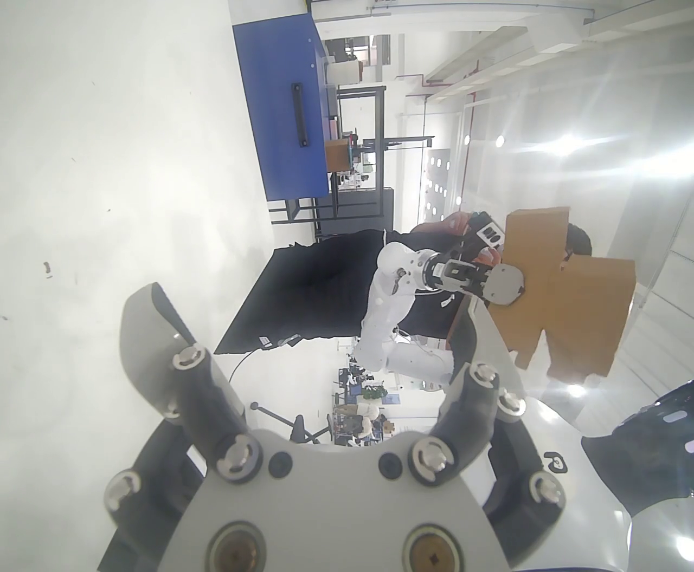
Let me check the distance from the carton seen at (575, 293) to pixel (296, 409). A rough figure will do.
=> 348 centimetres.
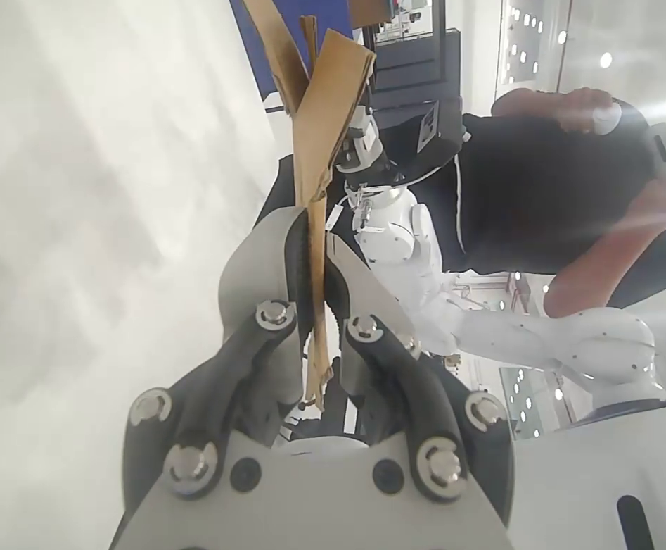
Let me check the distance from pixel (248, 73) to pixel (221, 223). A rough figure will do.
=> 26 centimetres.
